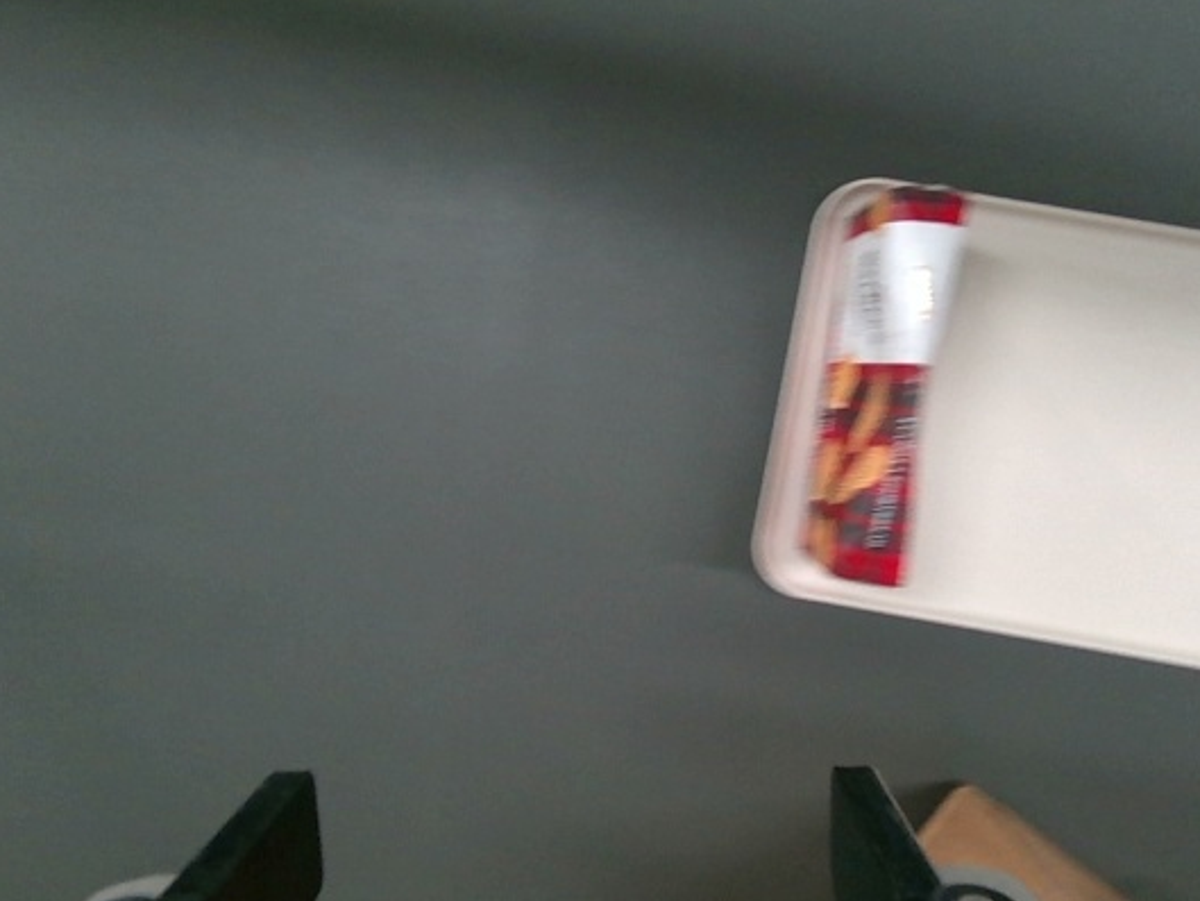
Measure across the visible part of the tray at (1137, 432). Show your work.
Real span ≈ 26.6 cm
Edges: (1043, 638), (1113, 219)
Span in pixels = √((1113 − 1043)² + (638 − 219)²) = 425 px
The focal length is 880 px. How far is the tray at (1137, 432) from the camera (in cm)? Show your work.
Distance from the camera = focal length × real span / span in pixels = 880 × 26.6 / 425 = 55.1 cm
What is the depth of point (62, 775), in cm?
63.1
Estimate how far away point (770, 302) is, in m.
0.557
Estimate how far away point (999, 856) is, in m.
0.551
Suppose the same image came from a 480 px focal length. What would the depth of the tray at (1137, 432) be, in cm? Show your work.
Distance from the camera = focal length × real span / span in pixels = 480 × 26.6 / 425 = 30.0 cm
